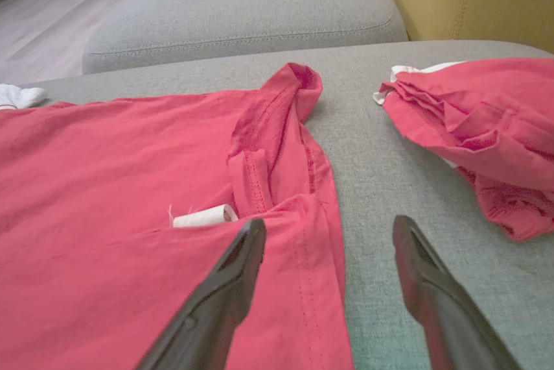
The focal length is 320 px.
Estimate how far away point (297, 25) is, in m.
0.486
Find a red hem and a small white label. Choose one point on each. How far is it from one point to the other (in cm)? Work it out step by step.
Red hem: pixel (311, 267), depth ≈ 14.9 cm
Small white label: pixel (204, 215), depth ≈ 16.4 cm
Offset in the image plane ≈ 6.0 cm
Depth offset = 16.4 - 14.9 = 1.5 cm
Total distance = √(offset in the image plane² + depth offset²) = √(6.0² + 1.5²) = 6.2 cm
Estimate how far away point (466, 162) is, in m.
0.153
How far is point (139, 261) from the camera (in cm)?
15.6
